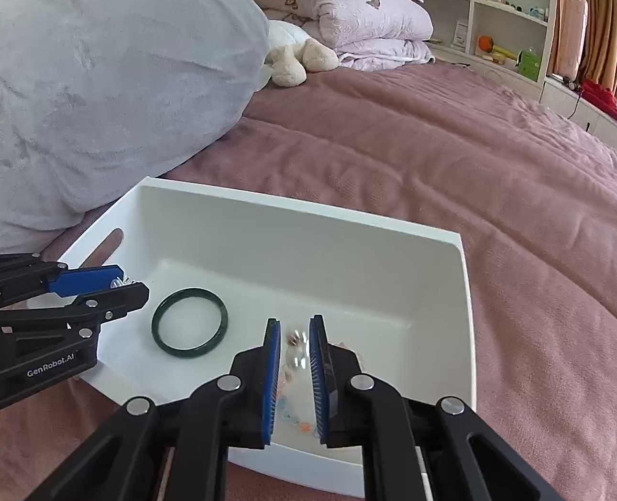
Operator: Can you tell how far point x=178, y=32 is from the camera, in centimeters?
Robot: The depth of point x=178, y=32 is 25.6 cm.
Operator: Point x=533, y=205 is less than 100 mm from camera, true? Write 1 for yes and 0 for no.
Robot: 0
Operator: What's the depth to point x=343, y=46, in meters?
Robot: The distance from the camera to point x=343, y=46 is 0.722 m.
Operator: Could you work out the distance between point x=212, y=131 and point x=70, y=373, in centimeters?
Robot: The 3D distance between point x=212, y=131 and point x=70, y=373 comes to 40.7 cm.
